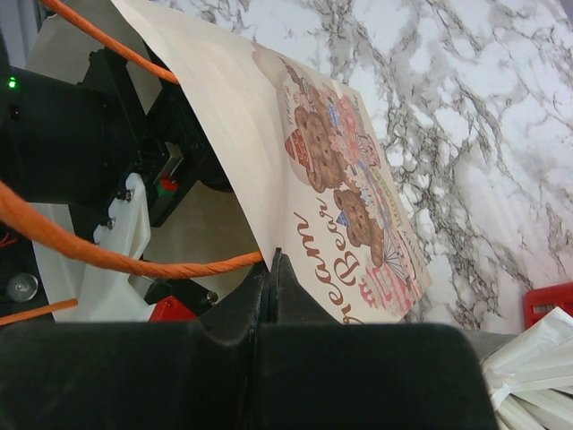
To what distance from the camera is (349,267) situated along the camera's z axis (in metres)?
0.194

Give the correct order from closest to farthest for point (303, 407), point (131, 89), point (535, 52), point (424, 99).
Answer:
1. point (303, 407)
2. point (131, 89)
3. point (424, 99)
4. point (535, 52)

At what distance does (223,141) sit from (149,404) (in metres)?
0.115

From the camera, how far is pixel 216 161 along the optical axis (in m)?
0.157

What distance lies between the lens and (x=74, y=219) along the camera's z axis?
19.0 cm

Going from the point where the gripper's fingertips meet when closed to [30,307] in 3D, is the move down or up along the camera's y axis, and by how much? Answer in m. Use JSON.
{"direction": "down", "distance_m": 0.074}

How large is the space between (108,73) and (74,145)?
0.042 m

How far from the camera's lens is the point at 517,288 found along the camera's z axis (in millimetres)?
420

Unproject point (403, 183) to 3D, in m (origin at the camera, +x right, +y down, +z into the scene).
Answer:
(0.143, -0.042, 0.438)

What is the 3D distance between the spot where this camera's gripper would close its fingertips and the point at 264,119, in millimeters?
64

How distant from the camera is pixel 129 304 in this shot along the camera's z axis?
0.140 m

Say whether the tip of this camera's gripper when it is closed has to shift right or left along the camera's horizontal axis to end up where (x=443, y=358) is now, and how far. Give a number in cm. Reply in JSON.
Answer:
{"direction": "right", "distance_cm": 2.0}

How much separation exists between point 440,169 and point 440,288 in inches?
5.92

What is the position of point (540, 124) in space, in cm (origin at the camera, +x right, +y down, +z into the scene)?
(34.6, -12.8, 47.9)

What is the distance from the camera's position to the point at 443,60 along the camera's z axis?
0.488 metres

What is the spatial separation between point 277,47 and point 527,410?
18.53 inches

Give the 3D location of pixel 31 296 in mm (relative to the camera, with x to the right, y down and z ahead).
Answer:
(-266, 82, 360)

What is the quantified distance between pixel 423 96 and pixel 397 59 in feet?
0.208

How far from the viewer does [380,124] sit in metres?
0.455

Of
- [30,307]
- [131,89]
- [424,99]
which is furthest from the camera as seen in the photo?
[424,99]

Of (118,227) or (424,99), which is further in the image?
(424,99)

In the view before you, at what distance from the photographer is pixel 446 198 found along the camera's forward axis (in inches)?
17.28

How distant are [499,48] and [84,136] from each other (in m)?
0.567

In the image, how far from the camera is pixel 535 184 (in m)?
0.456

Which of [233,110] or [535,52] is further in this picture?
[535,52]

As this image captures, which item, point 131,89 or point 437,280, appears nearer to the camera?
point 131,89

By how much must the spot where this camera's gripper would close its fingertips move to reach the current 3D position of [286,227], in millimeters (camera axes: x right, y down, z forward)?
(5, -15, 10)
